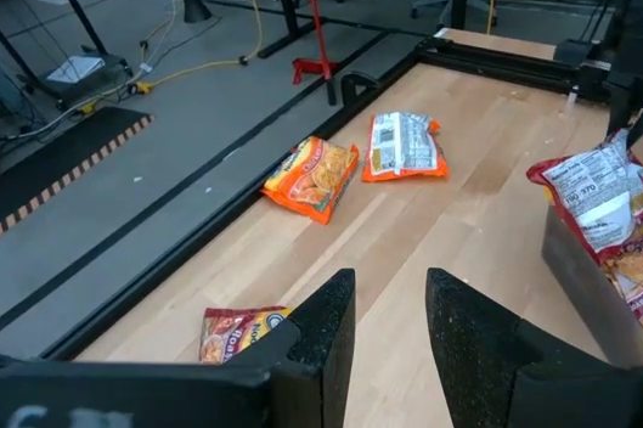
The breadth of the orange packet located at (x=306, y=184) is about 9.4 cm.
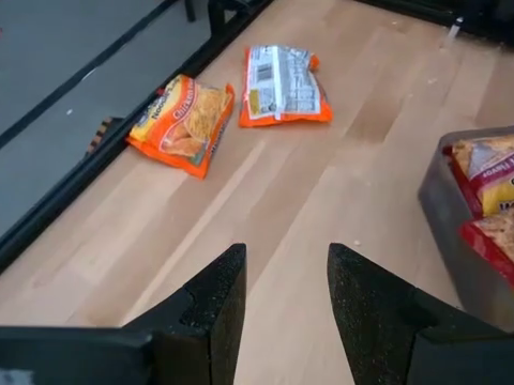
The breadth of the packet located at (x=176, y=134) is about 9.5 cm.
